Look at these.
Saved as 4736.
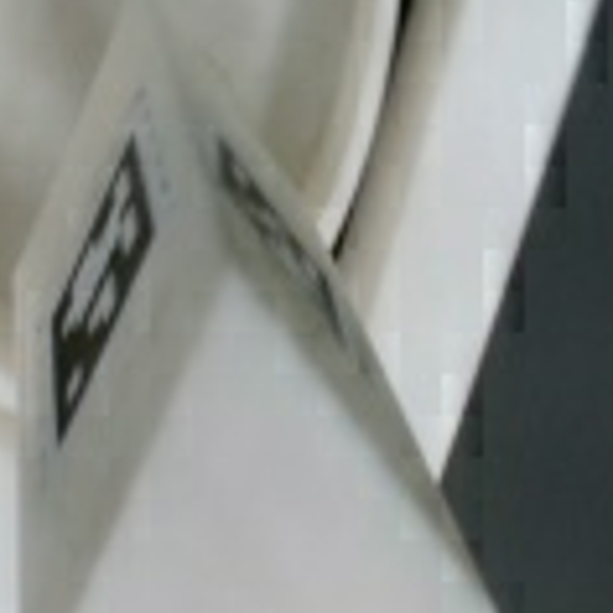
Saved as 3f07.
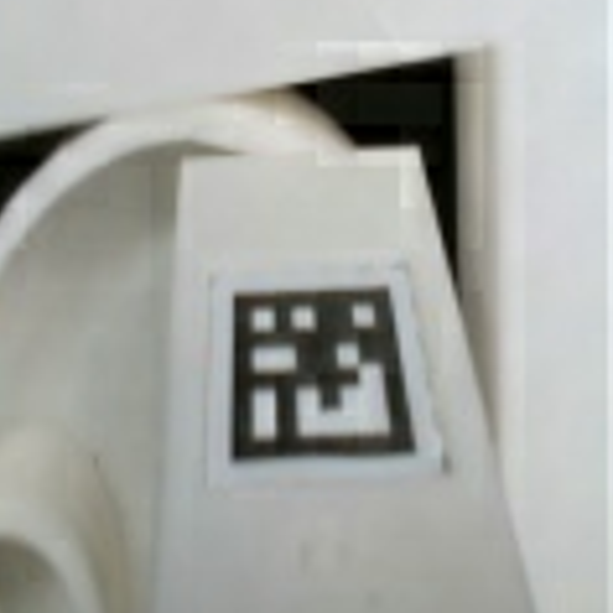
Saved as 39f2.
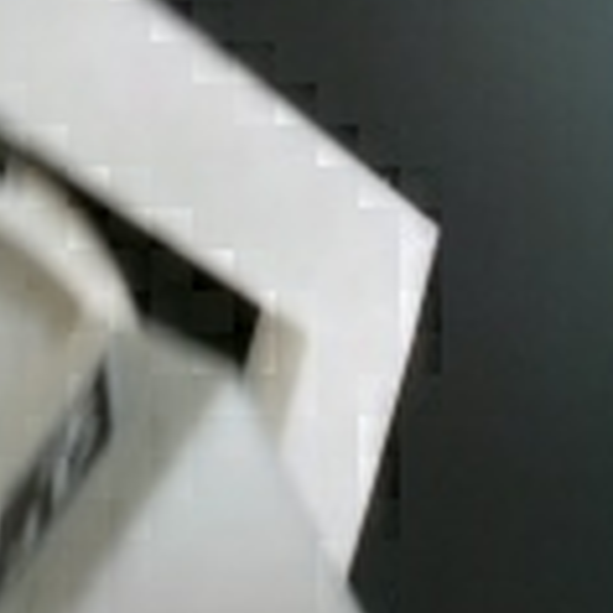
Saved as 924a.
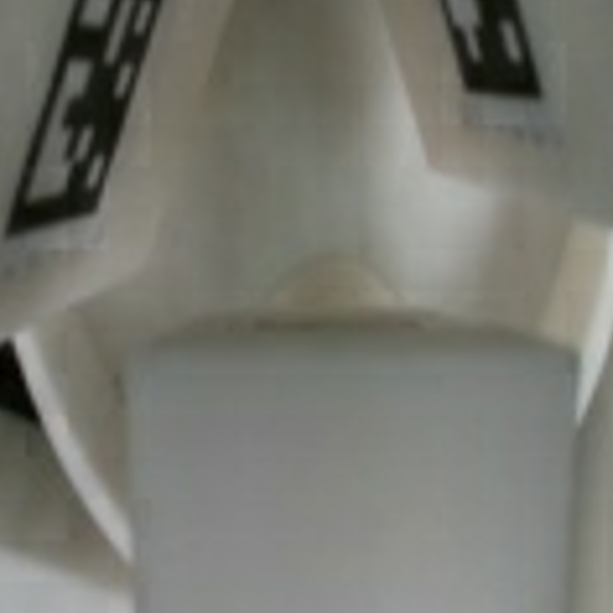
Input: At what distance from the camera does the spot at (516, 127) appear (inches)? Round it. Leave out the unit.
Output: 4
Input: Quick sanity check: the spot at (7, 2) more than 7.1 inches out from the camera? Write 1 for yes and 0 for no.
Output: 0
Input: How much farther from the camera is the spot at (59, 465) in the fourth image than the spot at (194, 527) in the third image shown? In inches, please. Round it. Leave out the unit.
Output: 3
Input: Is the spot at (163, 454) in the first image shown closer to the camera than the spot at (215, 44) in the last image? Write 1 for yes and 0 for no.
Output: 1
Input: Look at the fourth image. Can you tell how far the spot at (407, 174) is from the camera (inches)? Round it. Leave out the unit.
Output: 6
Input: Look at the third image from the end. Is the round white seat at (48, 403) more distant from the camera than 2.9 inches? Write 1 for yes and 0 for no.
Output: 1
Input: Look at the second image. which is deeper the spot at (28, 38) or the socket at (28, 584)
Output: socket at (28, 584)
